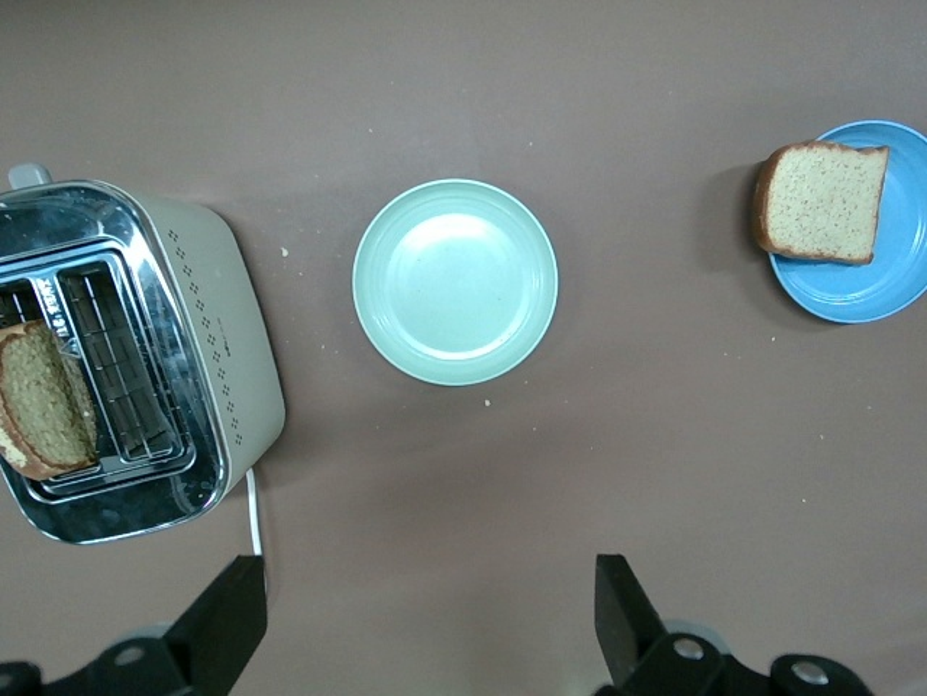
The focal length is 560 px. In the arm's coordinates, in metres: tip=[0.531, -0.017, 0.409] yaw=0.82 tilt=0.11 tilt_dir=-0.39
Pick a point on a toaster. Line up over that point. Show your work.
Toaster: at (139, 283)
Where the gripper would land: (442, 340)
Offset right in the picture: about -0.200 m
Offset up in the picture: about 0.073 m
Picture right, in the arm's axes = (cos(yaw), sin(yaw)) = (cos(0.82), sin(0.82)) = (0.682, 0.731)
Picture up, in the arm's axes = (-sin(yaw), cos(yaw)) = (-0.731, 0.682)
Move = offset right * picture right + offset up * picture up = -0.200 * (0.682, 0.731) + 0.073 * (-0.731, 0.682) = (-0.190, -0.096) m
Goal = tip + move = (0.531, -0.017) + (-0.190, -0.096) = (0.341, -0.113) m
Distance to move = sqrt((-0.190)^2 + (-0.096)^2) = 0.213 m
Lined up already (within 0.02 m)? 0.213 >= 0.02, so no
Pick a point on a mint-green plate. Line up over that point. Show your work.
Mint-green plate: at (455, 261)
Where the gripper would land: (442, 340)
Offset right in the picture: about 0.016 m
Offset up in the picture: about 0.078 m
Picture right, in the arm's axes = (cos(yaw), sin(yaw)) = (cos(0.82), sin(0.82)) = (0.682, 0.731)
Picture up, in the arm's axes = (-sin(yaw), cos(yaw)) = (-0.731, 0.682)
Move = offset right * picture right + offset up * picture up = 0.016 * (0.682, 0.731) + 0.078 * (-0.731, 0.682) = (-0.046, 0.065) m
Goal = tip + move = (0.531, -0.017) + (-0.046, 0.065) = (0.485, 0.048) m
Distance to move = sqrt((-0.046)^2 + 0.065^2) = 0.080 m
Lined up already (within 0.02 m)? 0.080 >= 0.02, so no
